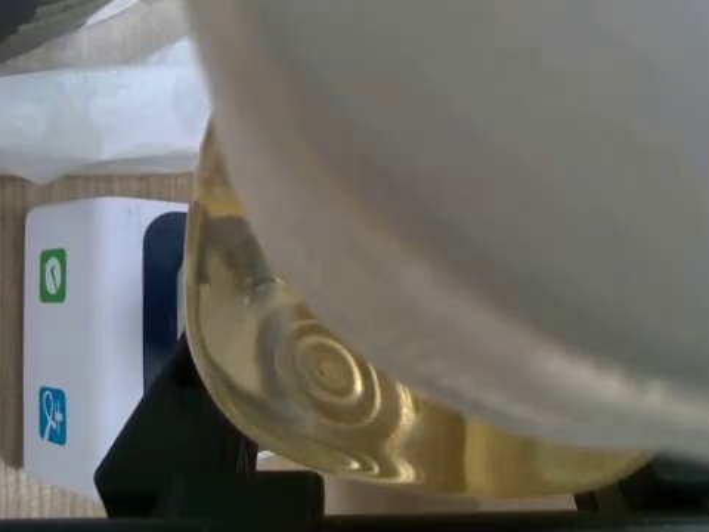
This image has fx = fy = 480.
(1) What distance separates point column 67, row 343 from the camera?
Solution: roughly 15.1 cm
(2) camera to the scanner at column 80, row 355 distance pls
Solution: roughly 14.7 cm
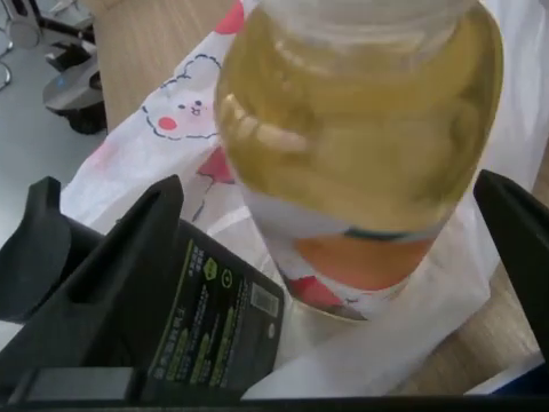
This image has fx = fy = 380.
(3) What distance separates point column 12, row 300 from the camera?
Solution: roughly 10.0 cm
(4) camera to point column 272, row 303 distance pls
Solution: roughly 18.8 cm
